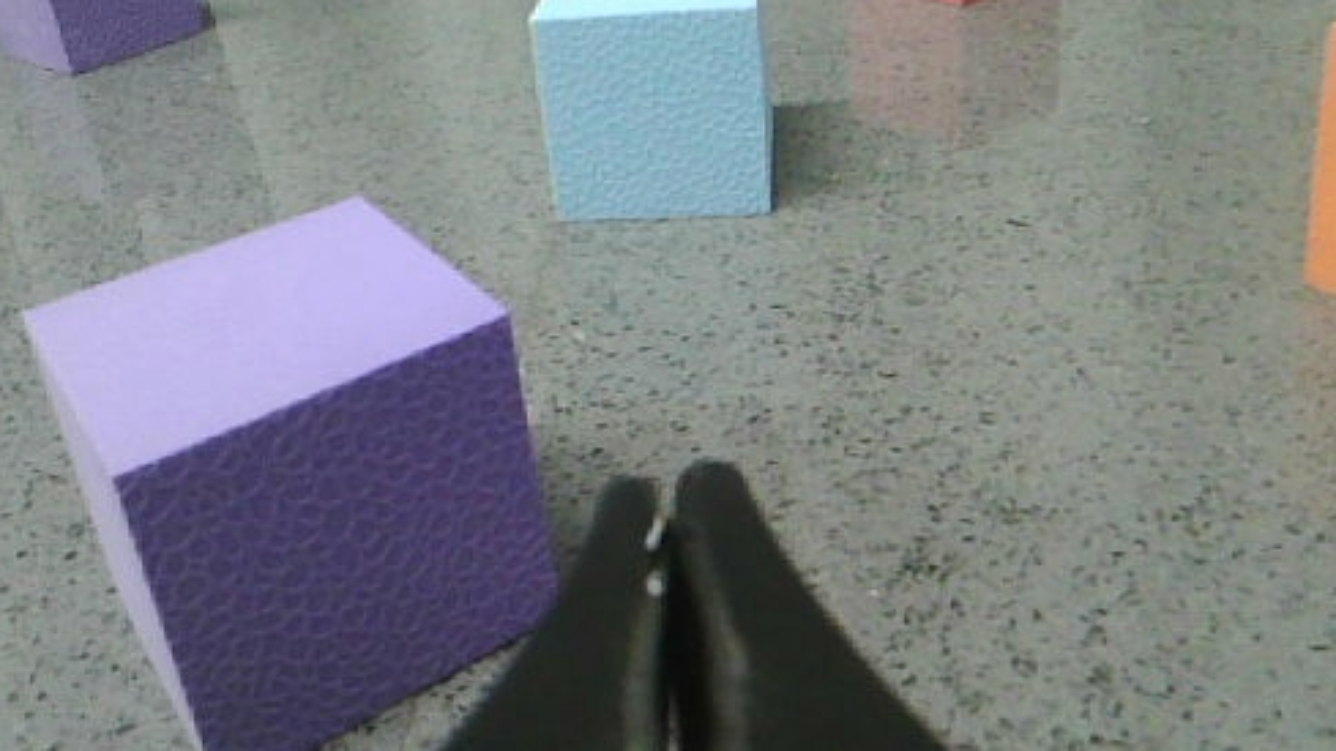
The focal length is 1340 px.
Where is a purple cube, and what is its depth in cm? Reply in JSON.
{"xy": [301, 482], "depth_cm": 19.5}
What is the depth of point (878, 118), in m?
0.42
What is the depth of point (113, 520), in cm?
20.0
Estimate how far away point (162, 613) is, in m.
0.19
